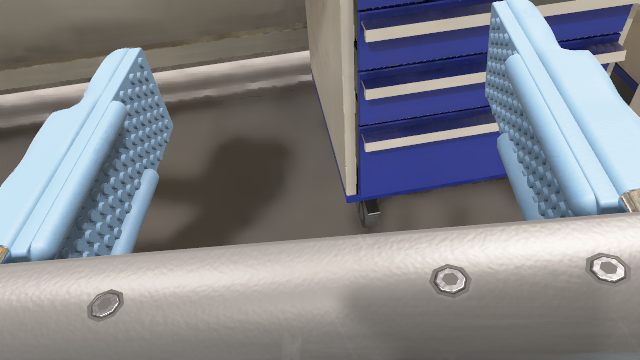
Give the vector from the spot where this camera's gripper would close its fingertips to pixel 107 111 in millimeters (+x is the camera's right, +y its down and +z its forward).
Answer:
(-49, 16, -27)

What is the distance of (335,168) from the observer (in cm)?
142.6

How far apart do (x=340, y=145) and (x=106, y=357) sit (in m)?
1.027

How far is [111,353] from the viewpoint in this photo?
0.061m

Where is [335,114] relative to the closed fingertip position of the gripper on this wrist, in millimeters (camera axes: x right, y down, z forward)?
(33, -104, 930)

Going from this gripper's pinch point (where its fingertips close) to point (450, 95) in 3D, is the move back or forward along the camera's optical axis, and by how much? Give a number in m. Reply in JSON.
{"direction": "forward", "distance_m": 0.796}

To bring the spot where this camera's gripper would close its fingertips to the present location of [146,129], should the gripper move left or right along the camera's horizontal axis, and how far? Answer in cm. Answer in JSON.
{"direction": "left", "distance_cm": 4.7}

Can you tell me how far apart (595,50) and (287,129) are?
0.867 metres

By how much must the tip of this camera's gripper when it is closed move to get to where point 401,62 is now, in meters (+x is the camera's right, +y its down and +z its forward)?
(0.138, -0.165, 0.726)

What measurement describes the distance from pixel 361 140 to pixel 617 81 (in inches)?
42.27

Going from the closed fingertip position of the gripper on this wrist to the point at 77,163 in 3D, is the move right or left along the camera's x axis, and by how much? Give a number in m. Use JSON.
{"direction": "left", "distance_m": 0.050}

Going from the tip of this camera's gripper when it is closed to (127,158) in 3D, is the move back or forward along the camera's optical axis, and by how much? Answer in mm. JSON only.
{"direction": "back", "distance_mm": 20}

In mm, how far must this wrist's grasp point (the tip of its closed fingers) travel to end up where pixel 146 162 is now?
54

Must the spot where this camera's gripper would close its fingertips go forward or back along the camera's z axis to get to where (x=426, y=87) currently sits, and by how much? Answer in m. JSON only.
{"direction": "forward", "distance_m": 0.731}

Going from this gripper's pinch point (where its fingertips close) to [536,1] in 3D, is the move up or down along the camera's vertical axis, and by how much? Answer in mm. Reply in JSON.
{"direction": "up", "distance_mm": 248}

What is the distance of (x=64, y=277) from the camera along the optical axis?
0.071m

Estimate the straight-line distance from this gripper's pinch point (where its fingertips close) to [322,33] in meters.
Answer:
0.964

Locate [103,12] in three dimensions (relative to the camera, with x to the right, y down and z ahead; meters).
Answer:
(-0.613, -0.475, 1.480)

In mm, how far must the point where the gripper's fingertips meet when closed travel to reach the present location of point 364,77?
753

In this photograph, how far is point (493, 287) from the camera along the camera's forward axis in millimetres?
60
